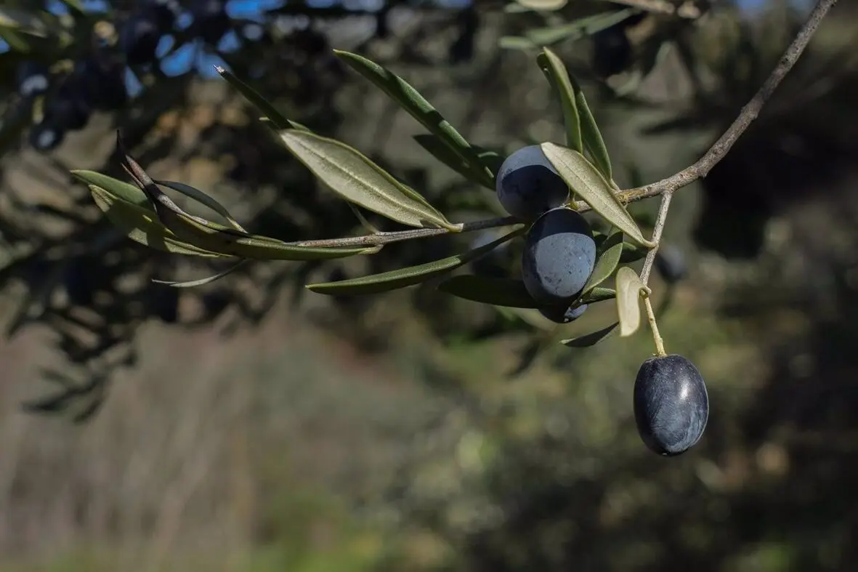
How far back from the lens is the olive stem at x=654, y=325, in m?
Roughly 0.286 m from the viewpoint.
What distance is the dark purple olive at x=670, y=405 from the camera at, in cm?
Roughly 28.7 cm.
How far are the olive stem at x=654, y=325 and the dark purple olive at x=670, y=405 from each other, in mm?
Estimated: 18 mm.
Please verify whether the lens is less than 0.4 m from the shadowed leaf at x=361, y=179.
Yes
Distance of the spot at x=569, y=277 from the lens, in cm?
Approximately 27.1 cm.
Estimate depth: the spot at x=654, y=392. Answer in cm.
Estimated at 28.7 cm.
